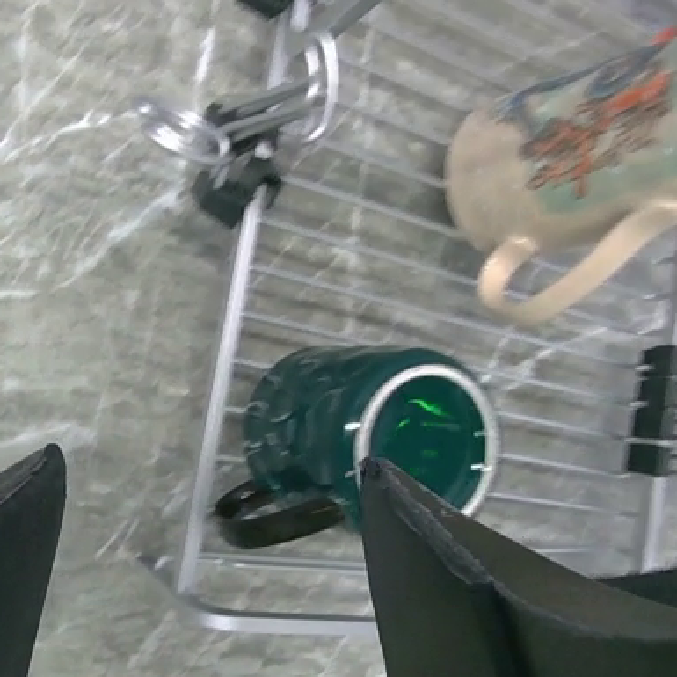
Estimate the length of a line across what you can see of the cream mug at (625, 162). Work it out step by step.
Physical span ≈ 8.3 cm
Edges: (586, 69), (657, 235)
Apparent span = sqrt((657 - 586)^2 + (235 - 69)^2) = 181 px
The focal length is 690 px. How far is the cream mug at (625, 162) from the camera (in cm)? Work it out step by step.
Depth = focal length * physical span / apparent span = 690 * 8.3 / 181 = 31.6 cm
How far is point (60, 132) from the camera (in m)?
0.342
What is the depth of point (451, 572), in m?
0.087
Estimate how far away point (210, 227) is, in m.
0.374
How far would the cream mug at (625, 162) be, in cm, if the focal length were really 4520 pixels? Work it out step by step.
Depth = focal length * physical span / apparent span = 4520 * 8.3 / 181 = 207.3 cm
